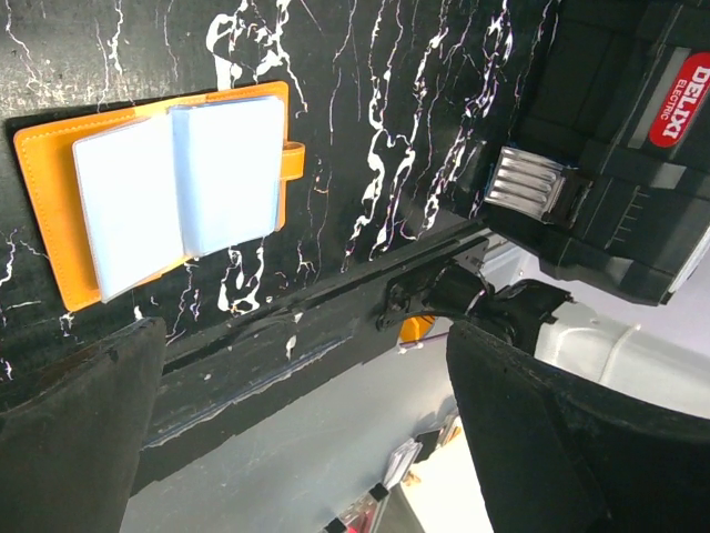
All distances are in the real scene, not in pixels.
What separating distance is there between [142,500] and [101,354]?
37.4 centimetres

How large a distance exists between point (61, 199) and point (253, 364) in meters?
0.241

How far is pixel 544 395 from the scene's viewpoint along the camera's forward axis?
0.091 meters

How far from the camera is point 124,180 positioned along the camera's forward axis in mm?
232

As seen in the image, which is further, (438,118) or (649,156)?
(649,156)

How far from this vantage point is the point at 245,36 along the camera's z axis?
0.264m

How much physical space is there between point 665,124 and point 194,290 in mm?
438

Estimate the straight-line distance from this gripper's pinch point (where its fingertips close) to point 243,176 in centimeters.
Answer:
17.0

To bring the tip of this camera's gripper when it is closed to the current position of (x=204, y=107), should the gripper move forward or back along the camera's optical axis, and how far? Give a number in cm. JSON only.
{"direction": "forward", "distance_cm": 10.7}

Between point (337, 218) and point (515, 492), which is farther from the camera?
point (337, 218)

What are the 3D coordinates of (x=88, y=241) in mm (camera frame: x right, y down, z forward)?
(-141, -13, 240)

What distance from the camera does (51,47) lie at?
7.80 inches

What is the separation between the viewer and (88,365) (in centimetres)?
9.6

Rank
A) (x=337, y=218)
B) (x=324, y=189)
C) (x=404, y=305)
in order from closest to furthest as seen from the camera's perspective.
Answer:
(x=324, y=189)
(x=337, y=218)
(x=404, y=305)

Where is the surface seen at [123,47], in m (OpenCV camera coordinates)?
(-0.111, -0.105, 0.220)

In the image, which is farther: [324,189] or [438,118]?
[438,118]

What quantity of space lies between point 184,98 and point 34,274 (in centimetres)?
12.4

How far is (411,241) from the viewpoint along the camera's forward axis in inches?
20.32

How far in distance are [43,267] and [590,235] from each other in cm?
50.0

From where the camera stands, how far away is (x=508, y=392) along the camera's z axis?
10.7 centimetres

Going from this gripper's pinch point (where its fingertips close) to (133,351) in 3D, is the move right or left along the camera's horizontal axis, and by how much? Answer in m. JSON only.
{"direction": "left", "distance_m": 0.041}

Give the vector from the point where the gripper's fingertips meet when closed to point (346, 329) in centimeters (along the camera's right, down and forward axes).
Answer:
(0.6, 4.7, 36.3)

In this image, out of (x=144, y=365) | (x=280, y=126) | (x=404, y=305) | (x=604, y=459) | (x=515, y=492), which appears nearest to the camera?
(x=604, y=459)

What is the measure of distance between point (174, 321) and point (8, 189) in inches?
5.68

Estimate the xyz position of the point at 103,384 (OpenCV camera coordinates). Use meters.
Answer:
(-0.055, 0.026, 0.100)

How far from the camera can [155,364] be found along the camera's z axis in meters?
0.137

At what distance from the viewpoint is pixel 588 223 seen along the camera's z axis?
1.704 ft
